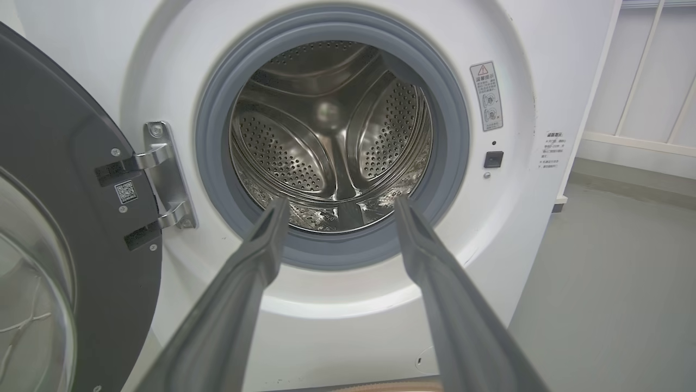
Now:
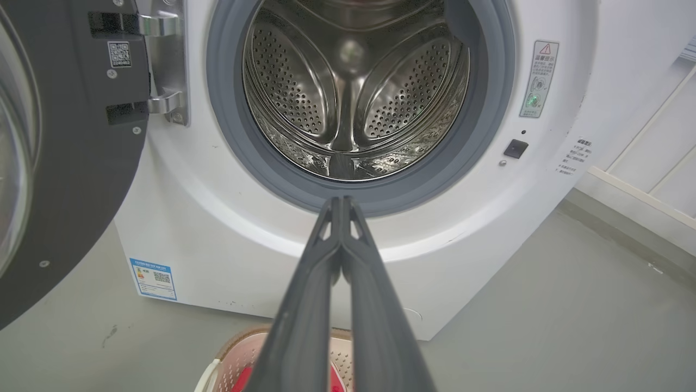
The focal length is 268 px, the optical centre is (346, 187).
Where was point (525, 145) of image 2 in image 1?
[500, 153]
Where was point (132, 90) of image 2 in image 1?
[142, 216]
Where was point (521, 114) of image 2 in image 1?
[484, 129]
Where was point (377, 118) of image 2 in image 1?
[369, 160]
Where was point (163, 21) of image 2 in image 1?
[156, 153]
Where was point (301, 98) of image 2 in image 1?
[295, 163]
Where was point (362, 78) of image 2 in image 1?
[344, 130]
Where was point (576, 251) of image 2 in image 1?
[616, 224]
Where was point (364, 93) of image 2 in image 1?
[349, 142]
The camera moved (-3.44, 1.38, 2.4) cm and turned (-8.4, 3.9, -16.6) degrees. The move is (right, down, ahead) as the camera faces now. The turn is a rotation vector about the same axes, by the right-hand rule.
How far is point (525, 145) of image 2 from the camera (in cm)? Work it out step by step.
In image 1: (500, 153)
Lens distortion: small
Corrected for the turn = (500, 153) rotated by (8.4, -3.9, 16.6) degrees = (488, 157)
Shift in x = 488 - 525 = -37 px
Pixels from centre = 488 - 346 = 142 px
Depth = (focal length · move right - pixels from centre · move ahead) / shift = (268 · (-3.44) - 142 · 2.4) / (-37) = (-921.92 - 340.8) / (-37) = -1262.72 / (-37) = 34.1 cm
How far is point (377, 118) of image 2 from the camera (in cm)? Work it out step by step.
In image 1: (369, 160)
Lens distortion: small
Corrected for the turn = (369, 160) rotated by (8.4, -3.9, 16.6) degrees = (364, 125)
Shift in x = 364 - 377 = -13 px
Pixels from centre = 364 - 346 = 18 px
Depth = (focal length · move right - pixels from centre · move ahead) / shift = (268 · (-3.44) - 18 · 2.4) / (-13) = (-921.92 - 43.2) / (-13) = -965.12 / (-13) = 74.2 cm
